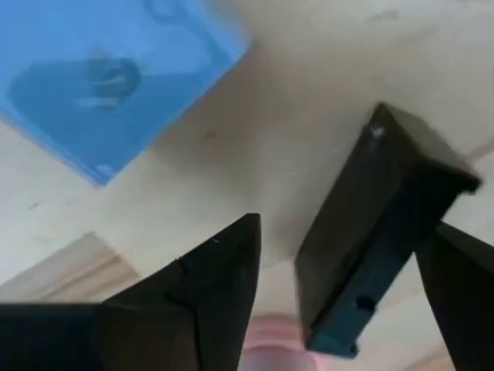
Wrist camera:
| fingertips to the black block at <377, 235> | 0.024 m |
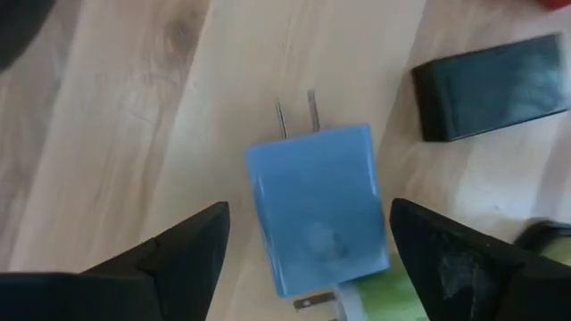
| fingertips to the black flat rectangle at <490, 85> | 0.089 m |
